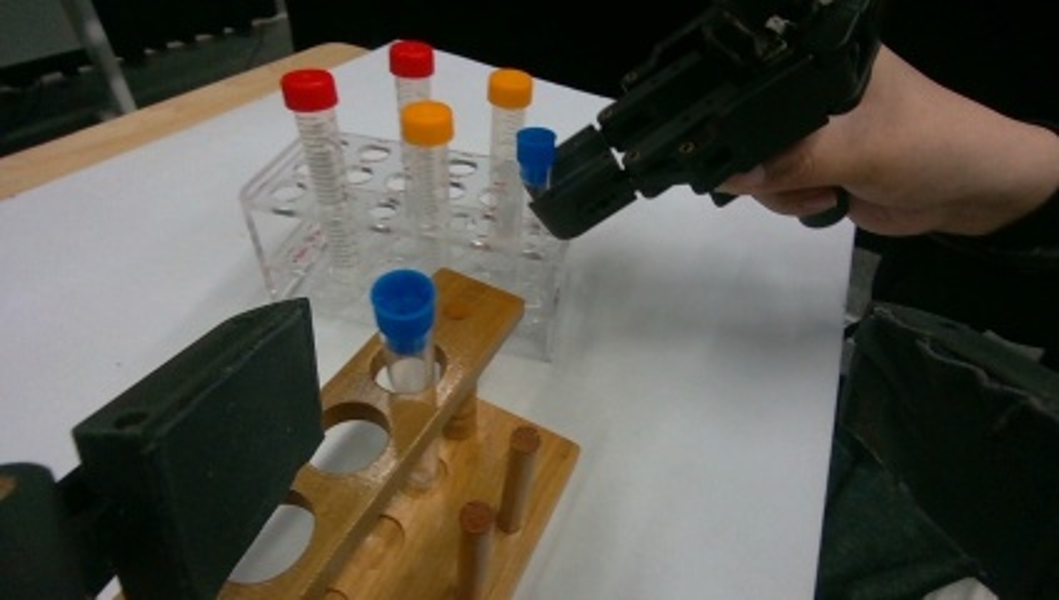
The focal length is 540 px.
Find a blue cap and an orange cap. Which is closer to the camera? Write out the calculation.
Blue cap: pixel (403, 291), depth ≈ 13.9 cm
Orange cap: pixel (508, 81), depth ≈ 24.8 cm
Compare the depths: 13.9 < 24.8
Answer: blue cap
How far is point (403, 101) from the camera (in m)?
0.261
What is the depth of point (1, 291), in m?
0.290
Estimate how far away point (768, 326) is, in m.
0.318
